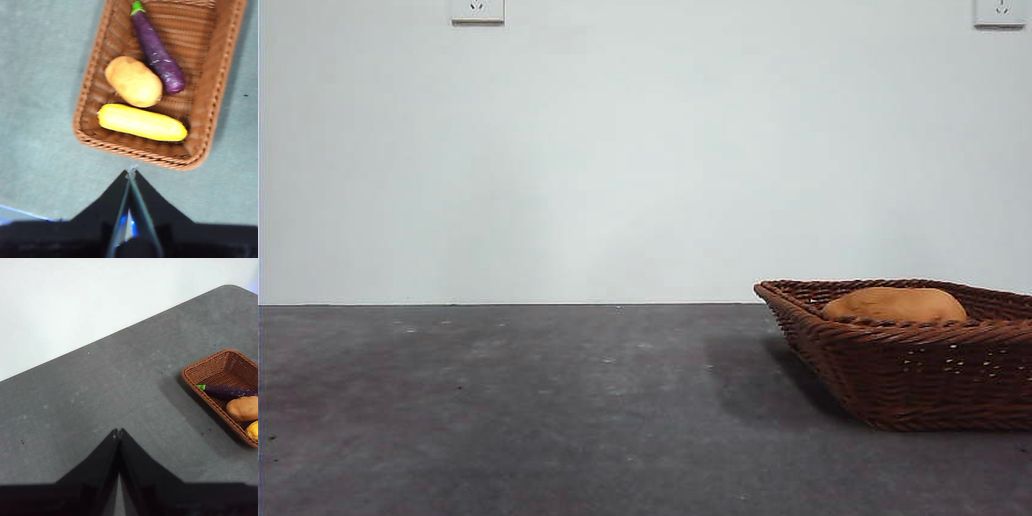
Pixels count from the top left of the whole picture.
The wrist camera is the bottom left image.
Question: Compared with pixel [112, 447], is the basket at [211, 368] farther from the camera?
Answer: yes

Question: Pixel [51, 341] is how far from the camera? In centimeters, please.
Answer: 83.2 cm or so.

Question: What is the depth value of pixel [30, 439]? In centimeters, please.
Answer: 66.2 cm, roughly.

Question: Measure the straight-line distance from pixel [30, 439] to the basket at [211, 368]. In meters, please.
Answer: Just about 0.564 m.

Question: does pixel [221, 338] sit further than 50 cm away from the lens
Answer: yes

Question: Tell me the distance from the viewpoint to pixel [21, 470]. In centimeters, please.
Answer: It's roughly 60.1 cm from the lens.

